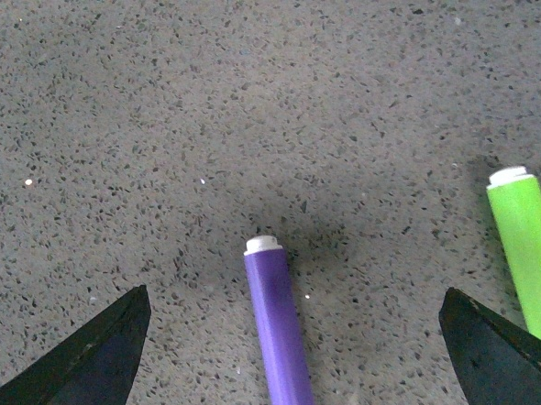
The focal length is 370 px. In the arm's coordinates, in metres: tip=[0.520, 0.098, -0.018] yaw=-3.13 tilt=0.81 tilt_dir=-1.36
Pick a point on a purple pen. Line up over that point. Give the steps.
Purple pen: pixel (278, 324)
Going straight down, the gripper lands at: (299, 308)
Gap right in the picture ≈ -0.008 m
Gap up in the picture ≈ -0.006 m
Picture right, in the arm's axes = (cos(yaw), sin(yaw)) = (cos(-3.13), sin(-3.13)) = (-1.000, -0.012)
Picture up, in the arm's axes = (-sin(yaw), cos(yaw)) = (0.012, -1.000)
Move = gap right * picture right + gap up * picture up = -0.008 * (-1.000, -0.012) + (-0.006) * (0.012, -1.000) = (0.008, 0.006) m
Target = tip + move = (0.520, 0.098) + (0.008, 0.006) = (0.528, 0.104) m
Distance to move = sqrt(0.008^2 + 0.006^2) = 0.010 m
Lined up before moving (within 0.02 m)? 0.010 < 0.02, so yes
